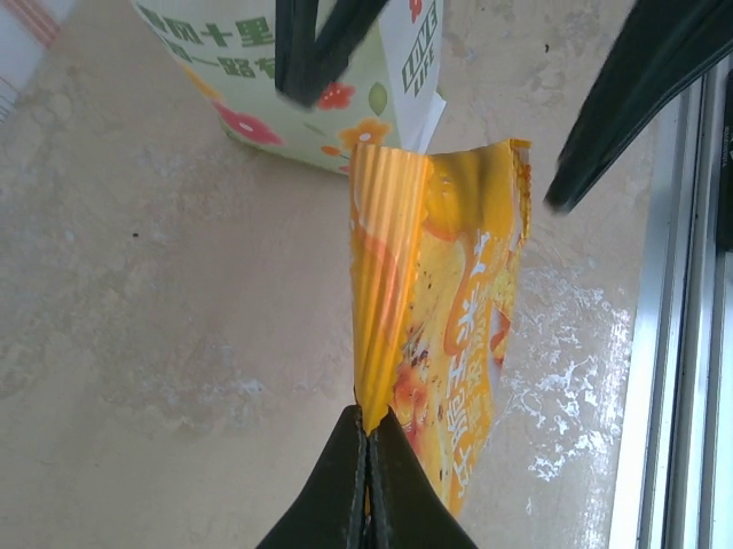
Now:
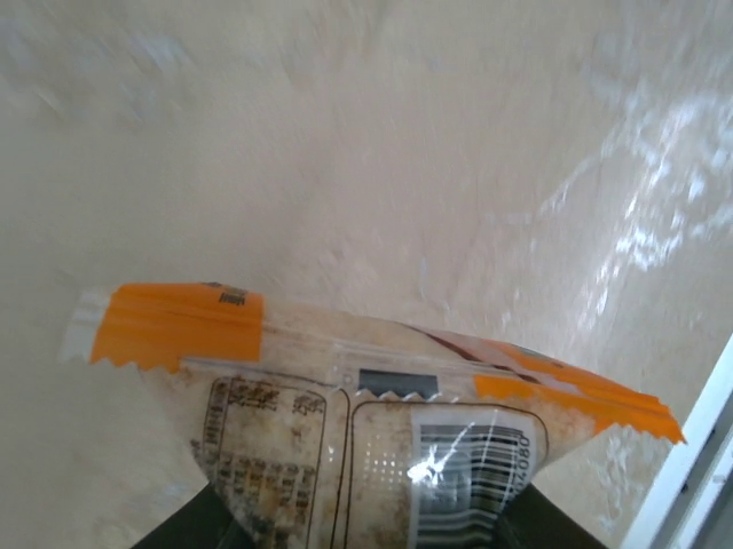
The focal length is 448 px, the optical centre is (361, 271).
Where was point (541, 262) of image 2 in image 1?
[486, 485]
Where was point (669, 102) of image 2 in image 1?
[534, 380]
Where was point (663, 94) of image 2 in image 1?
[530, 377]
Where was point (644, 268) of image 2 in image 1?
[547, 480]
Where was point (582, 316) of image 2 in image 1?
[519, 517]
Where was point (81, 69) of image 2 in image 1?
[206, 401]
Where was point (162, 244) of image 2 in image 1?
[257, 504]
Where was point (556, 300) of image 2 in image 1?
[500, 509]
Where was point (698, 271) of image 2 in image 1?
[579, 478]
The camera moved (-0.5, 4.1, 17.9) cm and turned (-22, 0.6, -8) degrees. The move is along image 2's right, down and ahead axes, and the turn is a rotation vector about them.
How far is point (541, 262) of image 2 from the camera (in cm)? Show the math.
Same point in image 1: (486, 485)
Lens distortion: small
Without the rotation = (486, 485) rotated by (22, -0.6, 8) degrees = (452, 312)
Shift in x = 452 - 541 = -89 px
Pixels from centre = 452 - 361 = 91 px
Depth = (focal length × move right - pixels from centre × move ahead) / shift = (448 × (-0.5) - 91 × 17.9) / (-89) = (-224 - 1628.9) / (-89) = -1852.9 / (-89) = 20.8 cm
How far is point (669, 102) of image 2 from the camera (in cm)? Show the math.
Same point in image 1: (534, 380)
Lens distortion: small
Without the rotation = (534, 380) rotated by (22, -0.6, 8) degrees = (520, 228)
Shift in x = 520 - 669 = -149 px
Pixels from centre = 520 - 361 = 159 px
Depth = (focal length × move right - pixels from centre × move ahead) / shift = (448 × (-0.5) - 159 × 17.9) / (-149) = (-224 - 2846.1) / (-149) = -3070.1 / (-149) = 20.6 cm
